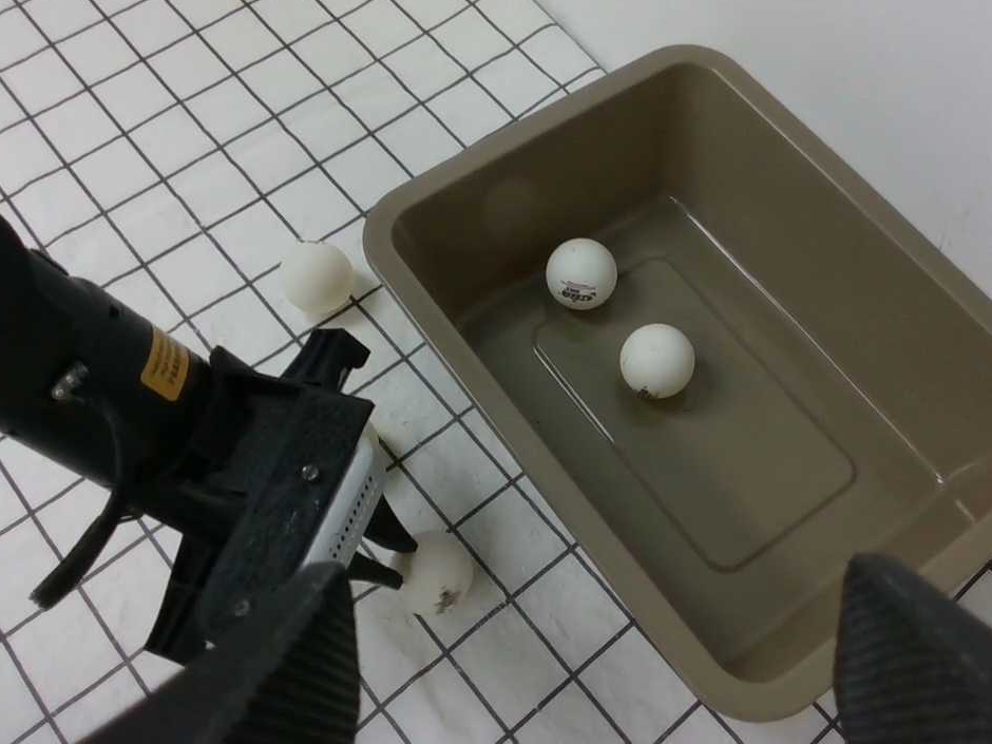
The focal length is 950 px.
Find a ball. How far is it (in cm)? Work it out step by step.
Pixel: (583, 270)
Opposite edges: (546, 274), (616, 274)
Size in the image = 616 − 546 = 70 px
Real size ≈ 4.0 cm
Depth = focal length × real size ÷ size in the image = 950 × 4.0 ÷ 70 = 54.3 cm
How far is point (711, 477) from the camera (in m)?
0.513
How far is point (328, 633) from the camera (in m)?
0.104
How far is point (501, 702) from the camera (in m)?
0.452
